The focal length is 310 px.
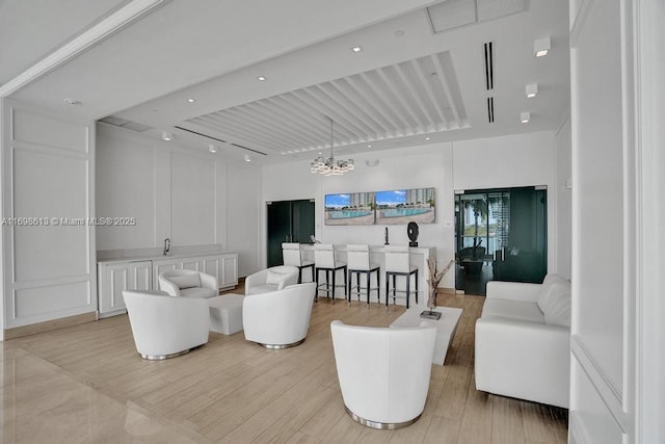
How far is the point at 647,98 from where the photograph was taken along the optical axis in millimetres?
890

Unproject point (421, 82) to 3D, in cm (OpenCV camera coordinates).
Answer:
(120, -189, 418)

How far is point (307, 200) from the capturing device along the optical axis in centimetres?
845

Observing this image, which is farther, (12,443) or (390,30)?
(390,30)

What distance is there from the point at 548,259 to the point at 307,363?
5.12 metres

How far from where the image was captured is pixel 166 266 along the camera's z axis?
5.91m

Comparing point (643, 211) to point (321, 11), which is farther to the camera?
point (321, 11)

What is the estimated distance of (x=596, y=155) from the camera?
1311 mm

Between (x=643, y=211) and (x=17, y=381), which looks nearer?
(x=643, y=211)

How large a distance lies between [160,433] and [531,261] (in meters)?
6.46

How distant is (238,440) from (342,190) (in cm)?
629

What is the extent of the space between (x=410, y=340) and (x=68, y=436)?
247cm

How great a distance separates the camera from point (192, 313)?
357 centimetres

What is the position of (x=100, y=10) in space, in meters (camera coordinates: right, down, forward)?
(-1.92, -1.74, 2.54)

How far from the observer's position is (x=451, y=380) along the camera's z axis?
2.93 meters

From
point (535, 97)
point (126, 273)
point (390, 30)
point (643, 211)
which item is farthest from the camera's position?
point (126, 273)

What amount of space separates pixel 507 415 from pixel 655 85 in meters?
2.42

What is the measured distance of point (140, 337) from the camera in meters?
3.41

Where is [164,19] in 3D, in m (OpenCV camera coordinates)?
(-1.38, -1.67, 2.54)

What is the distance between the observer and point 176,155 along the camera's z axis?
6.84m

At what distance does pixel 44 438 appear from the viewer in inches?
83.7

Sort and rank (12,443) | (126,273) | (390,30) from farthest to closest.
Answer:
(126,273), (390,30), (12,443)

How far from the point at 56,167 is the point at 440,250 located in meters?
6.90
